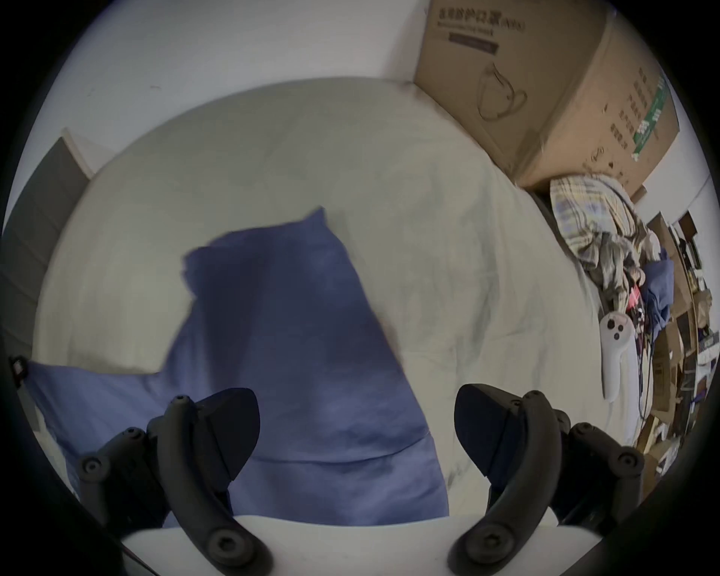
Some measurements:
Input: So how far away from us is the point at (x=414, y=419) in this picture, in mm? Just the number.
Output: 133
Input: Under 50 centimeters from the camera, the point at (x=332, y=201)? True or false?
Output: True
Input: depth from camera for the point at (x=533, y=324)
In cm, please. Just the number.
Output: 16.8
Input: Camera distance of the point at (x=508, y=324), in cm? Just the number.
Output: 16.7
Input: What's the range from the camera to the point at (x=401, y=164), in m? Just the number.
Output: 0.244
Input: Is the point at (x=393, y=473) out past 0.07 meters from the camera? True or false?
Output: True
